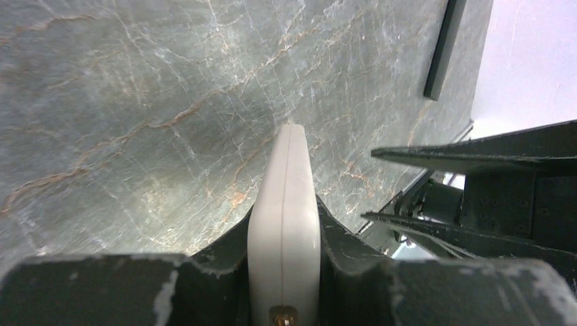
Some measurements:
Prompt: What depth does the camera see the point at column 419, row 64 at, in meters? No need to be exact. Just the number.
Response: 0.37

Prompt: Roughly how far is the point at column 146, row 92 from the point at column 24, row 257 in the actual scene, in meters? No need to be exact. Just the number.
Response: 0.09

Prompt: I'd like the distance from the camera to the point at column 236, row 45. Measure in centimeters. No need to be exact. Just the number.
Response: 17

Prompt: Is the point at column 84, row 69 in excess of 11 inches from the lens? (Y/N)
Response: N.

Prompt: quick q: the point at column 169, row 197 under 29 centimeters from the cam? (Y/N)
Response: Y.

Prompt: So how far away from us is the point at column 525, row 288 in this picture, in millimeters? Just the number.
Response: 32

